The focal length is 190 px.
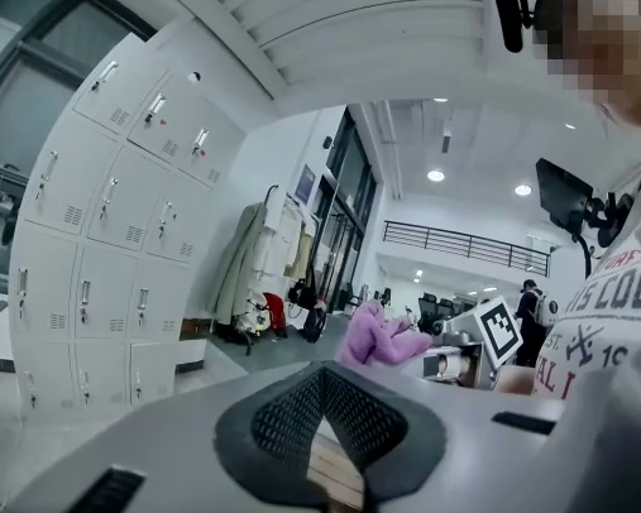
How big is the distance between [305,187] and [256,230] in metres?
1.22

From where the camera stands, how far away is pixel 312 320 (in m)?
2.43

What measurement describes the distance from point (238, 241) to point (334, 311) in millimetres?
3792

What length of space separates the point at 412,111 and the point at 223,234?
16.359 ft

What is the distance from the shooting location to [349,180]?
14.926 ft

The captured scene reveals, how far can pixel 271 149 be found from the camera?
6.198ft

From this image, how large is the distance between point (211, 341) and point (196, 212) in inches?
44.82

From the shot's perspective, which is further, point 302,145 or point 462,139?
point 462,139

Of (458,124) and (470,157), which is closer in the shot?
(458,124)

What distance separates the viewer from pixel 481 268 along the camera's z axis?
524.1cm

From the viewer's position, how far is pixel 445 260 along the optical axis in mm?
5777

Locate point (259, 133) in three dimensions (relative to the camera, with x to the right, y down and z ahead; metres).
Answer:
(-0.609, -1.249, 1.712)

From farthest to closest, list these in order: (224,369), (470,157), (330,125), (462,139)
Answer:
1. (470,157)
2. (462,139)
3. (330,125)
4. (224,369)

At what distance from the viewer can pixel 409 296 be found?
6185 millimetres

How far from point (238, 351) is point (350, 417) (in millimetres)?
1739

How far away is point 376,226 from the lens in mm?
6147

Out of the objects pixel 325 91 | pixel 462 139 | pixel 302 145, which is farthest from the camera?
pixel 462 139

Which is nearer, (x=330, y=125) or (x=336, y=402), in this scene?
(x=336, y=402)

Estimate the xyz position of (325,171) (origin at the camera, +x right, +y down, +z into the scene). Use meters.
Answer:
(0.089, -1.545, 3.308)

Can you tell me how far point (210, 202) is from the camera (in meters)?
1.04

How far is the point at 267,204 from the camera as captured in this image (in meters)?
1.71

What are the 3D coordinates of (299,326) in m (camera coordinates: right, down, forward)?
(-0.276, 0.893, 2.321)

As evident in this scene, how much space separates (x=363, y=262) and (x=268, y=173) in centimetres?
440.7
